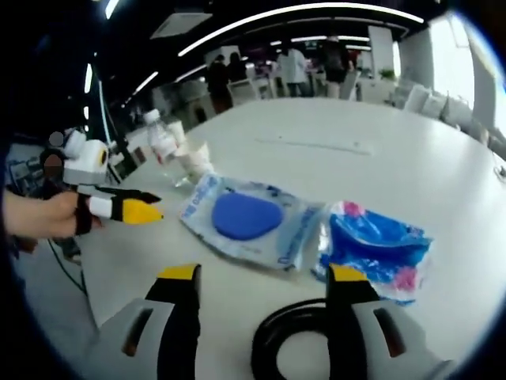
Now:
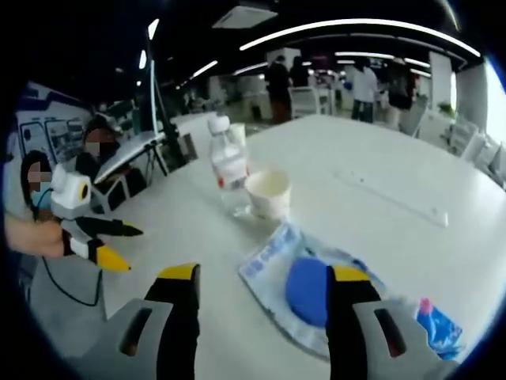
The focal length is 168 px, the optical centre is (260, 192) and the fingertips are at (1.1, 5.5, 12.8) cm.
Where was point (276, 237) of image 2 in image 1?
[201, 185]
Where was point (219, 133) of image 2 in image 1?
[152, 123]
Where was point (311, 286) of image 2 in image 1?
[233, 212]
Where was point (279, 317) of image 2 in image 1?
[207, 238]
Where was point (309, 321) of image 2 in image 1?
[233, 237]
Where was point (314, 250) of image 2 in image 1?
[233, 188]
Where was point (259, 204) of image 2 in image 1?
[185, 164]
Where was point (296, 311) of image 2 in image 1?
[222, 232]
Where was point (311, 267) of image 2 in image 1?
[231, 199]
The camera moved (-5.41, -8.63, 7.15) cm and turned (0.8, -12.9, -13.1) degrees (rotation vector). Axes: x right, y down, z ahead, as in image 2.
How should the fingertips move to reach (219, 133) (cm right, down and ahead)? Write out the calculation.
Match in image 1: (152, 123)
Lens distortion: too large to triangulate
Estimated depth ≈ 22.6 cm
Right of the camera ≈ -6.0 cm
Down from the camera ≈ -8.6 cm
From the fingertips = (right, down, depth) − fingertips = (-6.0, -8.6, 22.6) − (1.1, 5.5, 12.8) = (-7.1, -14.1, 9.8) cm
Would closing now pinch that exact spot? no
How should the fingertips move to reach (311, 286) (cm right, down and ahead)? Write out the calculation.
Match in image 1: (233, 212)
Lens distortion: too large to triangulate
Estimated depth ≈ 17.1 cm
Right of the camera ≈ 6.0 cm
Down from the camera ≈ 11.1 cm
From the fingertips = (right, down, depth) − fingertips = (6.0, 11.1, 17.1) − (1.1, 5.5, 12.8) = (4.9, 5.6, 4.3) cm
Would closing now pinch that exact spot? no
